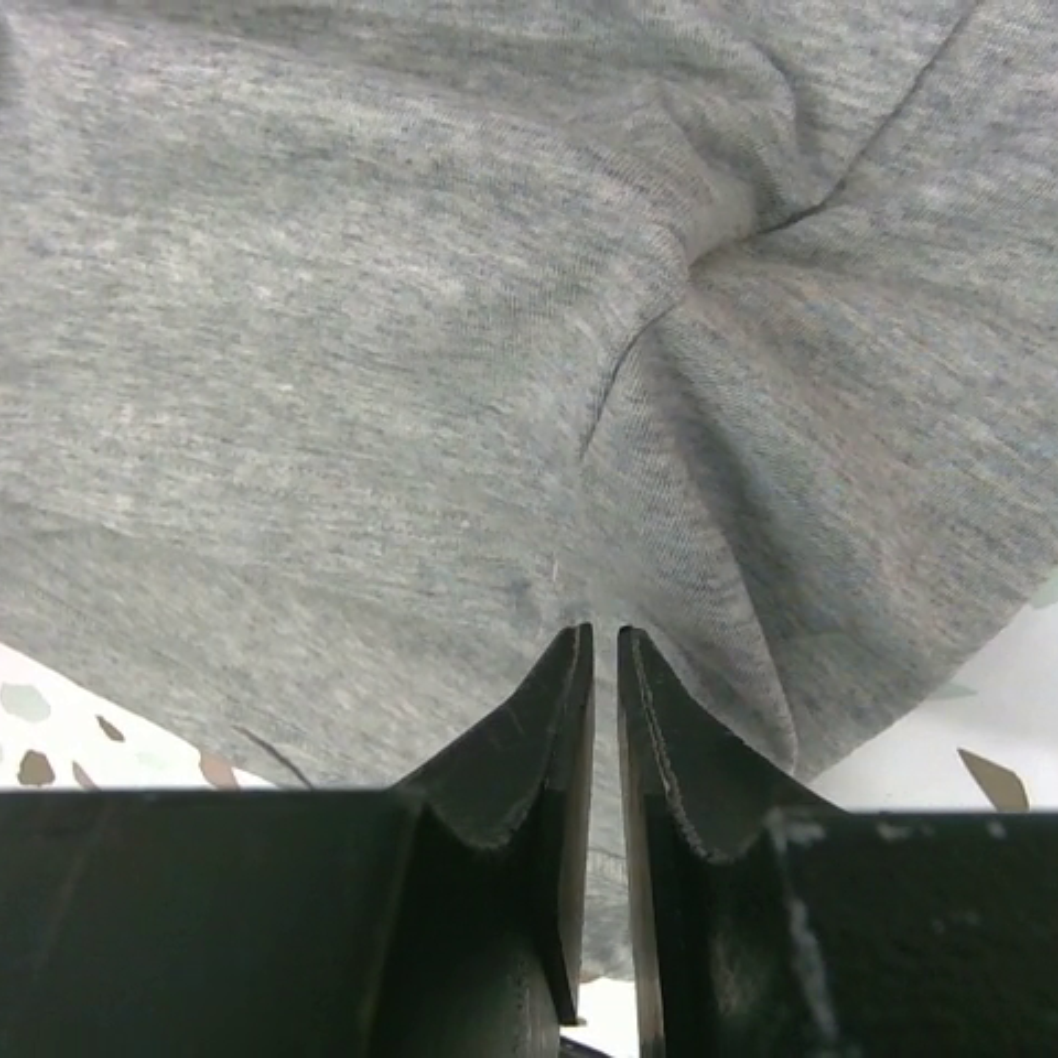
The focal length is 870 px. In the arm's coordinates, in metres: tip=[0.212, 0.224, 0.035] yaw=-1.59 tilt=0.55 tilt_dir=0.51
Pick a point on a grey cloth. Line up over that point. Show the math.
Grey cloth: pixel (351, 347)
Spot straight below the gripper: (618, 621)
Gap right in the image ~ -0.050 m
Gap up in the image ~ 0.046 m
Image right, in the arm's axes = (cos(yaw), sin(yaw)) = (cos(-1.59), sin(-1.59)) = (-0.019, -1.000)
Image up, in the arm's axes = (-sin(yaw), cos(yaw)) = (1.000, -0.019)
Move = gap right * image right + gap up * image up = -0.050 * (-0.019, -1.000) + 0.046 * (1.000, -0.019) = (0.047, 0.049) m
Target = tip + move = (0.212, 0.224) + (0.047, 0.049) = (0.259, 0.273) m
Length of the move = sqrt(0.047**2 + 0.049**2) = 0.068 m
Lined up to begin with (within 0.02 m)? 0.068 >= 0.02, so no
